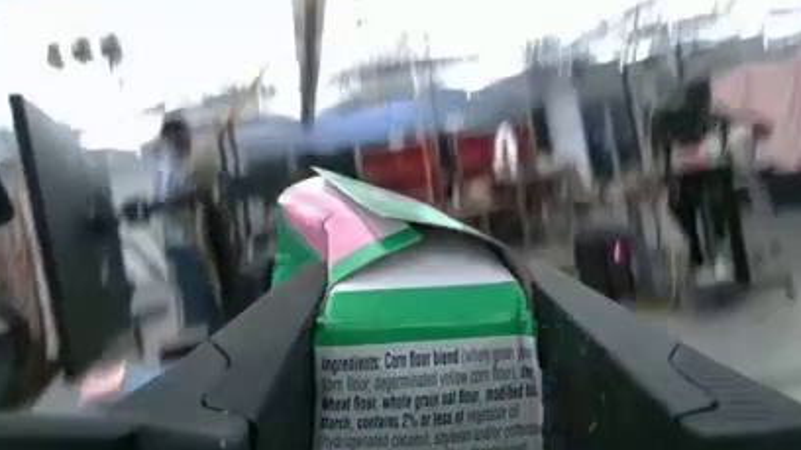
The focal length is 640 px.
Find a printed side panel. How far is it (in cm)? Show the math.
Location: (423, 397)
Edges: (317, 434), (540, 434)
Apparent size = 540 - 317 = 223 px
Physical size ≈ 3.1 cm
Distance = focal length · physical size / apparent size = 640 · 3.1 / 223 = 8.9 cm
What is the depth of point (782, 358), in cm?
303.3
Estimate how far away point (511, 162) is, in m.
5.060
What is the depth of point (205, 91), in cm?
448.8
